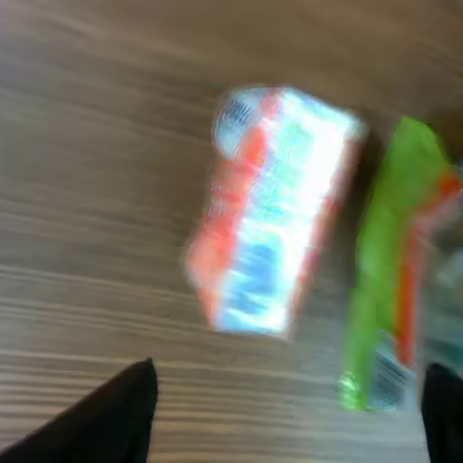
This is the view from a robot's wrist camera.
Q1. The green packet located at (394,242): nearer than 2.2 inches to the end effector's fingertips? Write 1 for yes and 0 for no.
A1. 0

